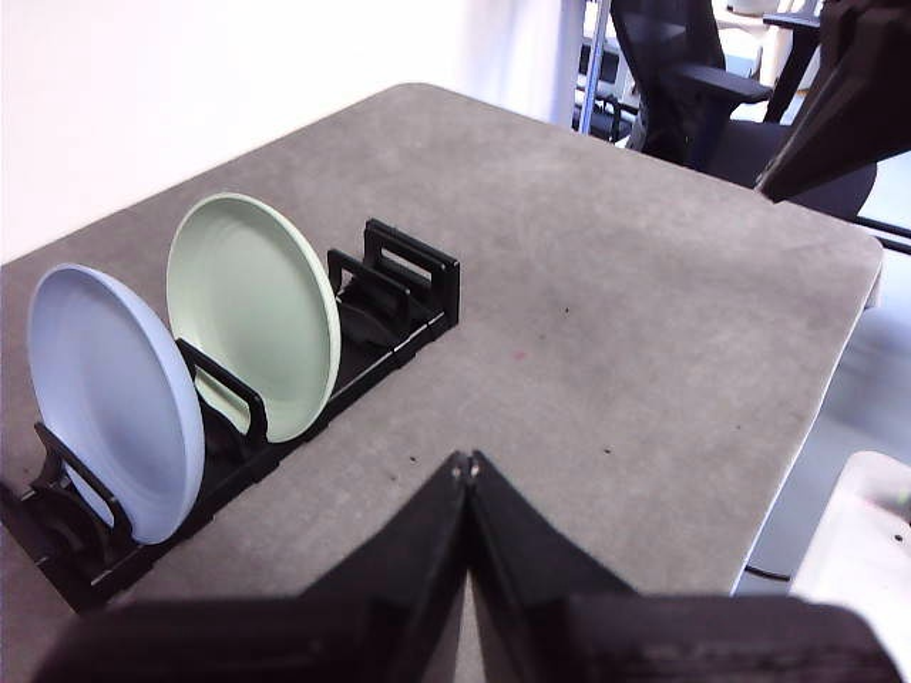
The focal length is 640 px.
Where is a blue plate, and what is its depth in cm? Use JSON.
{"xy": [111, 399], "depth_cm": 48.3}
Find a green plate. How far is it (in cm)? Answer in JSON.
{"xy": [256, 313], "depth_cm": 53.5}
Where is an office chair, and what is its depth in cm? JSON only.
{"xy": [698, 86], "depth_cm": 133.6}
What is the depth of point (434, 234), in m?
0.778
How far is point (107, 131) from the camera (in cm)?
74.1
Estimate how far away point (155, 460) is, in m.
0.464
